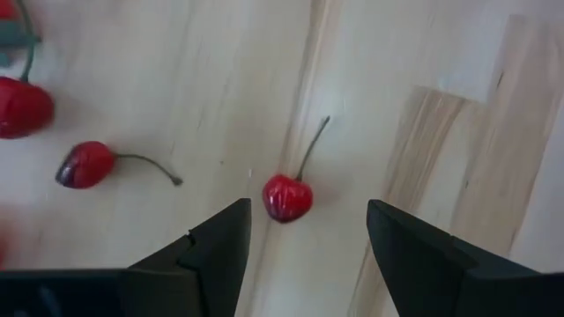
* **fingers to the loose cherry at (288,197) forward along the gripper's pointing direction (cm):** 2.4
